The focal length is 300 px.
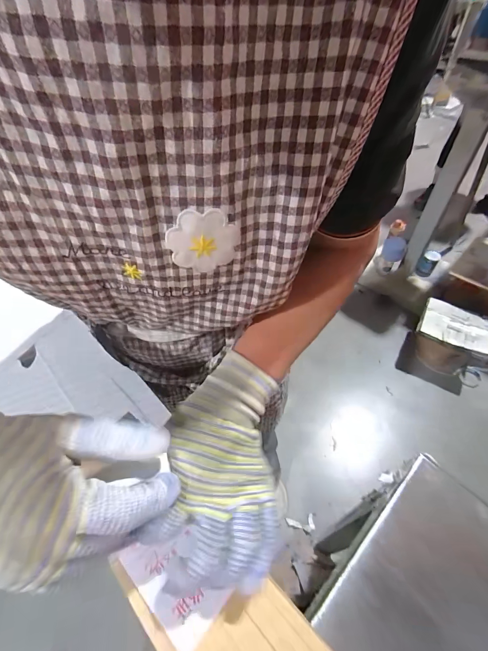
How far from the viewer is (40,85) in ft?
0.416

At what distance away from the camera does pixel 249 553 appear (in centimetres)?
19.3

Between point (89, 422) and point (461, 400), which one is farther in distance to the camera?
point (461, 400)

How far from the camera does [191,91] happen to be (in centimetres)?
13.7

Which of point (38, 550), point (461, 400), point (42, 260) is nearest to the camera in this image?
point (38, 550)

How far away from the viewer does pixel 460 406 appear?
1.140 metres

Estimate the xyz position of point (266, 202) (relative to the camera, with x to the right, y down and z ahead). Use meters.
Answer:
(0.014, -0.079, 0.192)

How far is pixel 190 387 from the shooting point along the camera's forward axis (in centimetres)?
48.7

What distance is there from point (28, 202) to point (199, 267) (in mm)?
106

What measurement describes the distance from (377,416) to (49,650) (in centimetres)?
124.6

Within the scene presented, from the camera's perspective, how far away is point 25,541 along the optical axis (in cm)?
14.2

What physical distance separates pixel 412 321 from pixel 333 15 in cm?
139.1

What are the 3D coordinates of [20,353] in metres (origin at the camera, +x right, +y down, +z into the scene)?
(-0.351, 0.044, 0.469)

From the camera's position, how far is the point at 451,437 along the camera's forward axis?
111.6 centimetres

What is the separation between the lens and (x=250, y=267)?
228mm

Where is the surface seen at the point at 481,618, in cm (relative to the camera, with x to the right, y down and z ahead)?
(20.0, 24.7, 25.2)

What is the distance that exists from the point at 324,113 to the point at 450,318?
121.4 cm

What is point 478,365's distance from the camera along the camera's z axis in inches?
46.03

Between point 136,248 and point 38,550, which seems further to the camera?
point 136,248

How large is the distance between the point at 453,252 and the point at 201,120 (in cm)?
168.8

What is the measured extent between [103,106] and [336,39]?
11.2 cm

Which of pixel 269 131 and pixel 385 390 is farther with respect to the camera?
pixel 385 390

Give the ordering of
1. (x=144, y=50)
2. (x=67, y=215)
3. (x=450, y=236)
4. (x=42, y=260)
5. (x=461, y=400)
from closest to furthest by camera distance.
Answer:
1. (x=144, y=50)
2. (x=67, y=215)
3. (x=42, y=260)
4. (x=461, y=400)
5. (x=450, y=236)
